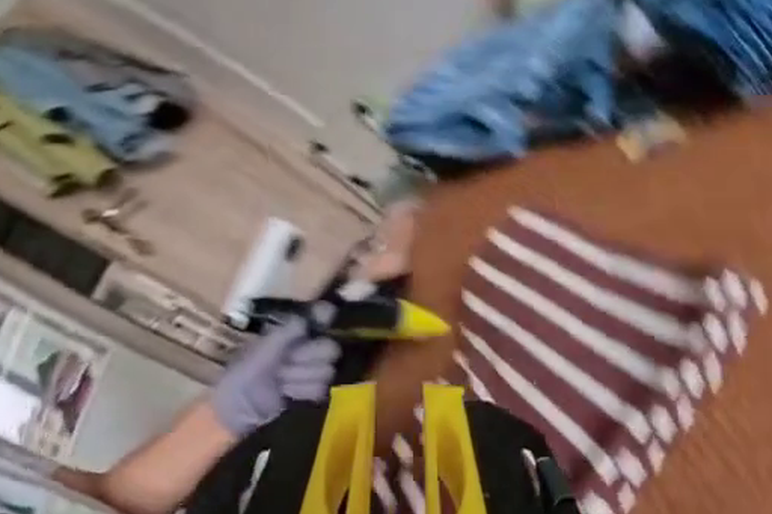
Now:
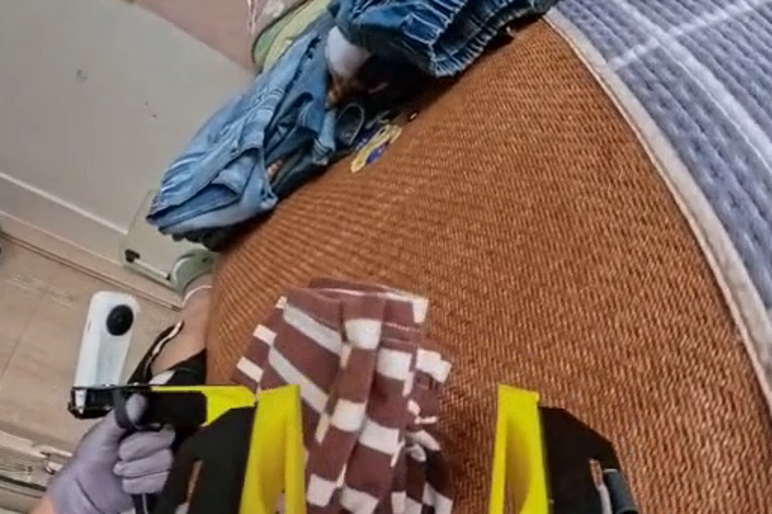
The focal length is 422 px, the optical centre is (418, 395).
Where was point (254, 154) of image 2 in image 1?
[521, 102]
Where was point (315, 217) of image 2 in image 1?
[570, 186]
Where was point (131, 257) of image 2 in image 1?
[318, 149]
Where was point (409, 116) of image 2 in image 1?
[696, 124]
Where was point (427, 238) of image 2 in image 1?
[702, 255]
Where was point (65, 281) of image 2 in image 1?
[250, 158]
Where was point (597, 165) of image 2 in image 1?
out of view
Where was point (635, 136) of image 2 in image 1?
out of view
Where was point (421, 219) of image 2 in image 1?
[698, 233]
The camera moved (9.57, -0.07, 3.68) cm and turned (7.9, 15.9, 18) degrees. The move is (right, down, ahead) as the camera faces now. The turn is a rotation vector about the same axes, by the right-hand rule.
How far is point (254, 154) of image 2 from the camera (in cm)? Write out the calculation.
Same point in image 1: (521, 102)
Lens distortion: too large to triangulate
Depth ≈ 47.5 cm
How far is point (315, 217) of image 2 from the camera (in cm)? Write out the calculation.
Same point in image 1: (570, 186)
Lens distortion: too large to triangulate
Depth ≈ 44.9 cm
